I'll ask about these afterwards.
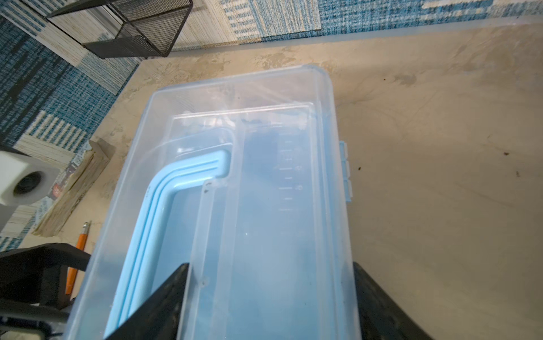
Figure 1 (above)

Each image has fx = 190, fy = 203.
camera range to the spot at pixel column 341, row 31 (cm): 32.6
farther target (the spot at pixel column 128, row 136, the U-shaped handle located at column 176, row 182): spot at pixel column 128, row 136
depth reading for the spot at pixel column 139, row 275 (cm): 12.0
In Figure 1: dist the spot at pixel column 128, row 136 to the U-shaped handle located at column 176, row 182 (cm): 44.3
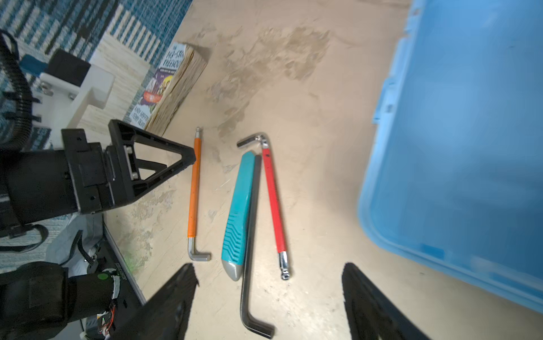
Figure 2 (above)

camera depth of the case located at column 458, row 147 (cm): 17.6
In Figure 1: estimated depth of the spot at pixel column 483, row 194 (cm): 16.2
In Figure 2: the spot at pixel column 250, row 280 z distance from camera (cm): 24.1
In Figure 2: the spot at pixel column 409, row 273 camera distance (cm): 17.3
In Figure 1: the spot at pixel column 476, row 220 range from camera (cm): 15.8
